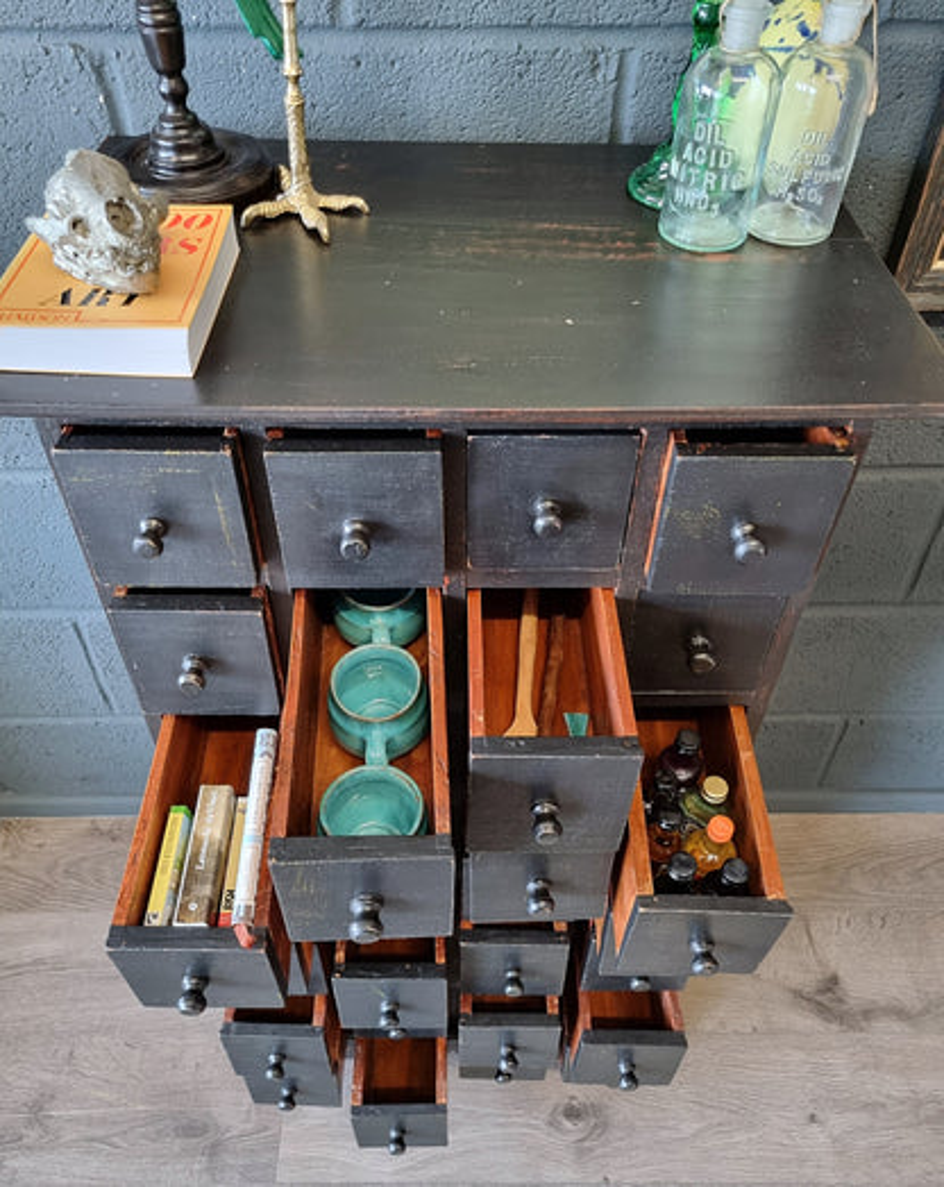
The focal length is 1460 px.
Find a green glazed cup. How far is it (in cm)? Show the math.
Position in the image: (377, 702)
Edges: (373, 643), (382, 763)
Apparent span = √((382 − 373)² + (763 − 643)²) = 120 px
True span ≈ 11.4 cm
Distance = focal length × true span ÷ apparent span = 1460 × 11.4 ÷ 120 = 138.7 cm
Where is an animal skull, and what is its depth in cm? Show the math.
Position in the image: (103, 223)
Edges: (64, 164), (148, 291)
Apparent span = √((148 − 64)² + (291 − 164)²) = 152 px
True span ≈ 11.3 cm
Distance = focal length × true span ÷ apparent span = 1460 × 11.3 ÷ 152 = 108.5 cm
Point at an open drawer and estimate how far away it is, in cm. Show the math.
Position in the image: (355, 863)
Edges: (305, 591), (368, 940)
Apparent span = √((368 − 305)² + (940 − 591)²) = 355 px
True span ≈ 29.2 cm
Distance = focal length × true span ÷ apparent span = 1460 × 29.2 ÷ 355 = 120.1 cm
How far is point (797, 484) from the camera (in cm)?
115.1
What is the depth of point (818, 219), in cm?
127.7
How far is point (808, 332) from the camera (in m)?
1.172
